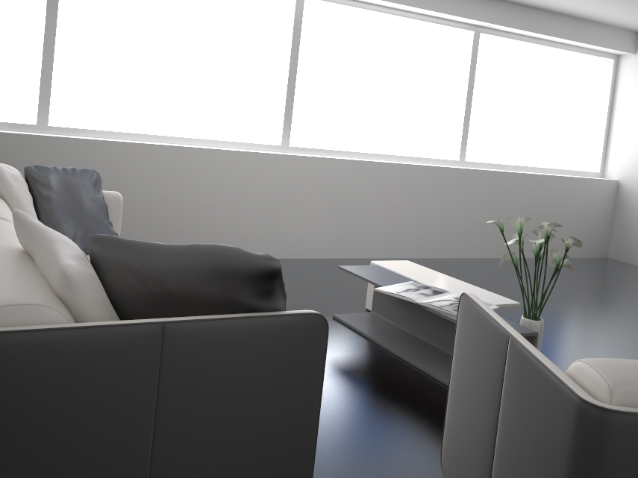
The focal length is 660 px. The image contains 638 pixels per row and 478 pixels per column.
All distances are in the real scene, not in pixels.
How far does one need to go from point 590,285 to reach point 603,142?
2310mm

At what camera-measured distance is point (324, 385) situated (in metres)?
3.03

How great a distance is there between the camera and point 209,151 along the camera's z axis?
5035 mm

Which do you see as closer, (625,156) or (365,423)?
(365,423)

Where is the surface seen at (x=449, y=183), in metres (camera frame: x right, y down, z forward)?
(1.23, -0.53, 6.22)

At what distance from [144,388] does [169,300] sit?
0.25m

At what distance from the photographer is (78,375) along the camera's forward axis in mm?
1478

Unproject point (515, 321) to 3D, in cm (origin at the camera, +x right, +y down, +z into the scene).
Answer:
(128, 53, 443)

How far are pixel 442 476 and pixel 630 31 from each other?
6251mm

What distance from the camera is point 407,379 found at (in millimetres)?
3221

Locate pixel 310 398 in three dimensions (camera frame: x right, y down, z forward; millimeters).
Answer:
(-23, 421, 1820)

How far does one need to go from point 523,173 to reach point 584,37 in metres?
1.58

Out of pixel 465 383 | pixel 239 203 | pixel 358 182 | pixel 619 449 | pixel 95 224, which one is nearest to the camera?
pixel 619 449

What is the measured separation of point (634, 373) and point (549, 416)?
0.66 ft

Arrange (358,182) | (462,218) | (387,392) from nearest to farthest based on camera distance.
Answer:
(387,392), (358,182), (462,218)

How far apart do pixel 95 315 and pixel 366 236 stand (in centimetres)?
440

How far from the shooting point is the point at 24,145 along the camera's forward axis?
4.40 m

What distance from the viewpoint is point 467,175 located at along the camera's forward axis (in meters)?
6.30

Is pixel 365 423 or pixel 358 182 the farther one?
pixel 358 182

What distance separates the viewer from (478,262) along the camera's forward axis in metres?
6.33

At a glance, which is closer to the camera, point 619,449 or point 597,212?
point 619,449

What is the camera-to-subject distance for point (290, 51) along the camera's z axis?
5.40 meters

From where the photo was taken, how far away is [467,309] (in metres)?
2.15
